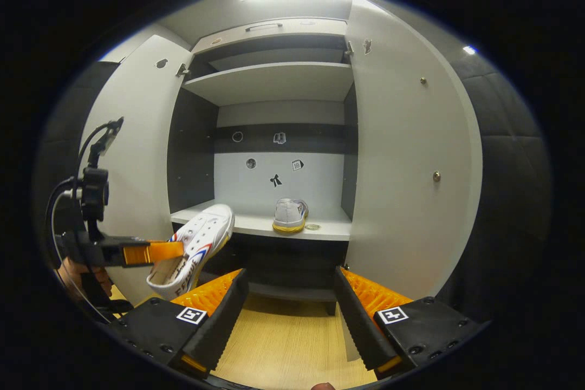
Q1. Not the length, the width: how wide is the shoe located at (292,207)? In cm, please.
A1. 6.5 cm.

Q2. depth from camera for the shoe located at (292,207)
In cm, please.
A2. 34.9 cm.

